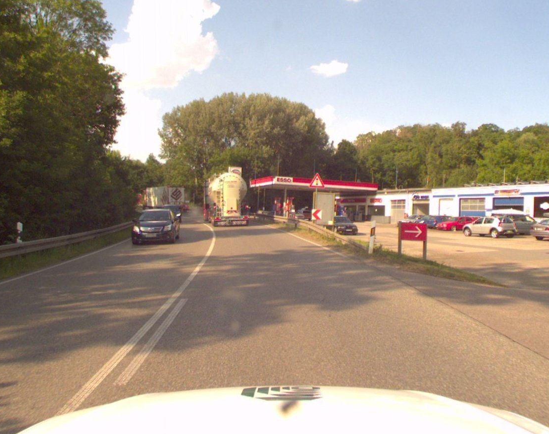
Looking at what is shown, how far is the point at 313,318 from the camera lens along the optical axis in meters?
6.55

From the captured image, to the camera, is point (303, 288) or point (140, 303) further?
point (303, 288)

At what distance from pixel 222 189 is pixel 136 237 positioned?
9326 millimetres

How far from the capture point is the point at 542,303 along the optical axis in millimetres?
8451

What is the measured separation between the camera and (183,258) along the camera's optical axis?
1470 cm

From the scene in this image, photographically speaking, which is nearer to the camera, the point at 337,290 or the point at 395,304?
the point at 395,304

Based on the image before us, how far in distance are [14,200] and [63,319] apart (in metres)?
14.5

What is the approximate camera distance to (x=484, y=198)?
4886 cm

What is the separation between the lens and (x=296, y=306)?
24.0 feet

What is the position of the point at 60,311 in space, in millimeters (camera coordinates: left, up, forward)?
(3241, -1408, 7323)

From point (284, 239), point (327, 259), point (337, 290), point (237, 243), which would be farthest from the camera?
point (284, 239)

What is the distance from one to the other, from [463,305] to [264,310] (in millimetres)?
3028

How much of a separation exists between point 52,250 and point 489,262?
54.4ft

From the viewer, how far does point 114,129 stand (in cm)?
5532

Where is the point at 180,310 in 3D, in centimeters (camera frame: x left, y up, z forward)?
(139, -136, 713)

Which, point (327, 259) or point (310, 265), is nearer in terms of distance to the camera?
point (310, 265)

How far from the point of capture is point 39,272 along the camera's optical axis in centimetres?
1207

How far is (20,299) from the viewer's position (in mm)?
8496

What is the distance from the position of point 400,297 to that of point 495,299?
174 cm

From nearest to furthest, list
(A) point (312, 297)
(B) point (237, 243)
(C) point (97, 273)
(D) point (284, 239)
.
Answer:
(A) point (312, 297)
(C) point (97, 273)
(B) point (237, 243)
(D) point (284, 239)

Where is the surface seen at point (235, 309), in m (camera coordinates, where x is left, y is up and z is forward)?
(0.59, -1.35, 7.19)

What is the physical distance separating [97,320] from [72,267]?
7.19 metres

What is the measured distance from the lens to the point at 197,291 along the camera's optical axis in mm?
8825
